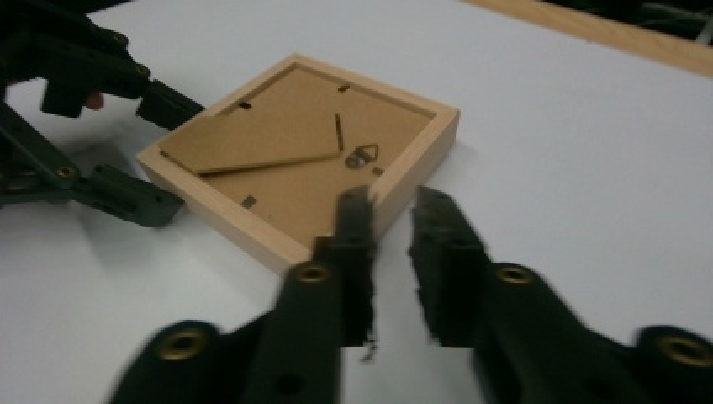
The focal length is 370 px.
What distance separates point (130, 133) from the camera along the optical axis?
9.52 inches

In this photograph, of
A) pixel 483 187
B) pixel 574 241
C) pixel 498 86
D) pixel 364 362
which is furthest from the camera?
pixel 498 86

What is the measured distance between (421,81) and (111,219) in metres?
0.214

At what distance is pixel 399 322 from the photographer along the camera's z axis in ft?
0.495

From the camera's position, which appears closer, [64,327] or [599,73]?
[64,327]

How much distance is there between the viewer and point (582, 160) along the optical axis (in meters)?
0.206

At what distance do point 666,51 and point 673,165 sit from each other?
18.2cm

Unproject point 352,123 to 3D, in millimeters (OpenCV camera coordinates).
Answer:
(-2, -42, 198)

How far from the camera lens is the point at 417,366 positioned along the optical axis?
0.139 metres

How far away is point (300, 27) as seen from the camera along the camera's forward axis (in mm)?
333

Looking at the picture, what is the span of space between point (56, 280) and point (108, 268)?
0.076ft

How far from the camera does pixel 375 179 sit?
17.3 centimetres

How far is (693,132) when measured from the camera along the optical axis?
8.52 inches

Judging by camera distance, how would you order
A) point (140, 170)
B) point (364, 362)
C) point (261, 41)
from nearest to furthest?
point (364, 362), point (140, 170), point (261, 41)

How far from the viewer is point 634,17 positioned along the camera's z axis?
4.473ft

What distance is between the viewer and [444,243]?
7.7cm

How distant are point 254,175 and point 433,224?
0.116 m

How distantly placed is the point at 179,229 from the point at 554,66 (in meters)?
0.277

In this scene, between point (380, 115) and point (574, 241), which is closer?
point (574, 241)

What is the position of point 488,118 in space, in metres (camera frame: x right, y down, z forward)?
(0.085, -0.053, 0.234)

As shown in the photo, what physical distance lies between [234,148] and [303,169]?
38 mm

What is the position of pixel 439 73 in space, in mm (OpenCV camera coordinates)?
(62, -95, 271)
